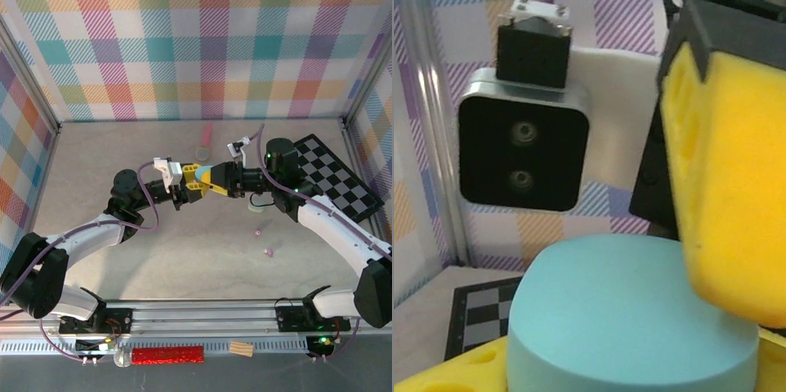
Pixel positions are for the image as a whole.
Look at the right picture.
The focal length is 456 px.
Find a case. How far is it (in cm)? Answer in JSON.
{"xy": [629, 356], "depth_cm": 5.8}
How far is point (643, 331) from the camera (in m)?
0.063
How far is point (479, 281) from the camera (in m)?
0.737
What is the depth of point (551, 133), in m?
0.144
